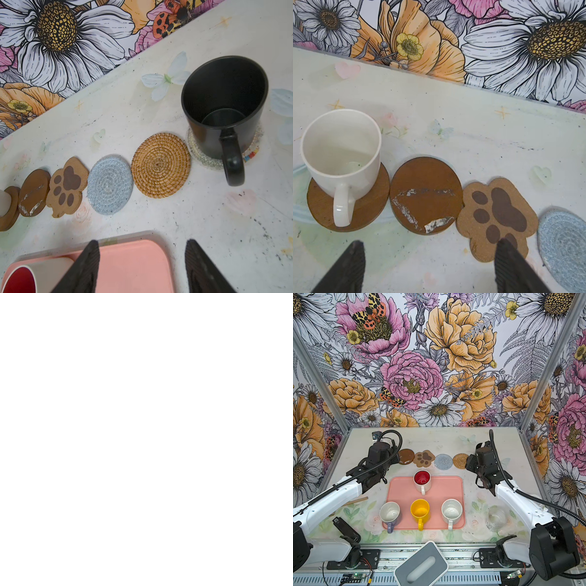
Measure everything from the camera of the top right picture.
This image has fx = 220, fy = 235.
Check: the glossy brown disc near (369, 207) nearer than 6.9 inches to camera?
No
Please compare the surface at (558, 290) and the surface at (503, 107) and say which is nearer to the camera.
The surface at (558, 290)
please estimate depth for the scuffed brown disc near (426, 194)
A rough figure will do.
~13 inches
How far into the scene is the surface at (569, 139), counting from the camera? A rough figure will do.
~18 inches
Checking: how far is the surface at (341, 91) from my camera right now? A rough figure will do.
~16 inches
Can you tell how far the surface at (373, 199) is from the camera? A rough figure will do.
~12 inches
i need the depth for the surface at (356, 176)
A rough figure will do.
~9 inches
